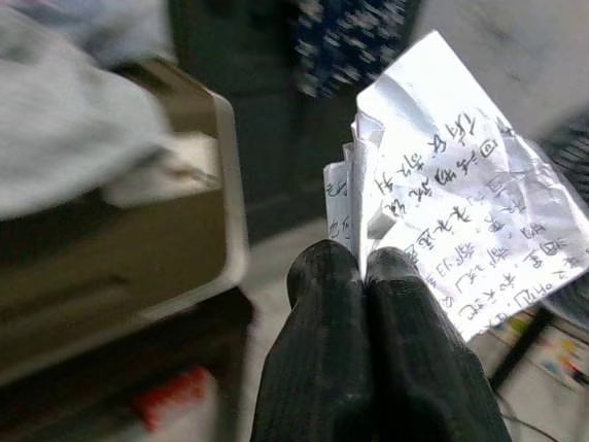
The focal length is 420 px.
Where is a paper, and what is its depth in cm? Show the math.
Location: (449, 188)
Edge pixels: (357, 102), (530, 304)
Apparent size = √((530 - 357)² + (304 - 102)²) = 266 px
Real size ≈ 7.7 cm
Depth = focal length · real size / apparent size = 420 · 7.7 / 266 = 12.2 cm
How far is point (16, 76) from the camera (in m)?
0.29
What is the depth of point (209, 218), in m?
0.41
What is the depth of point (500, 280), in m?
0.12
